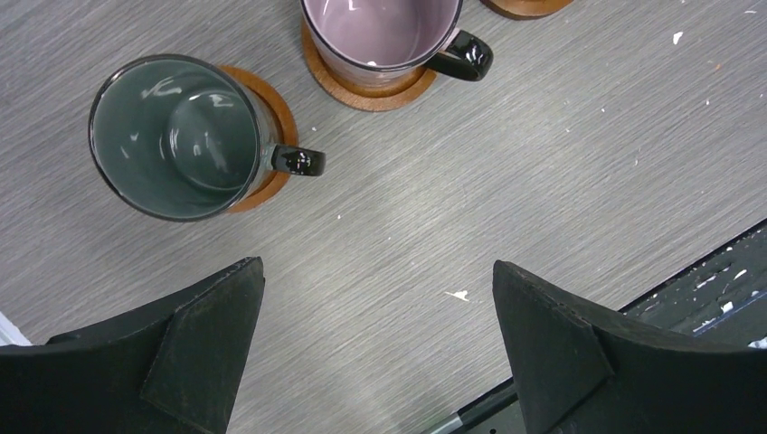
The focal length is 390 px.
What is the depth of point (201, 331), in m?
0.099
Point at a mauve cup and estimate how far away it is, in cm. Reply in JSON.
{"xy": [380, 27], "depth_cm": 28.7}
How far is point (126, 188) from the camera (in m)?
0.216
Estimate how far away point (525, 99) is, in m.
0.319
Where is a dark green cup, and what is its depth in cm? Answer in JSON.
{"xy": [176, 136], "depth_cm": 28.3}
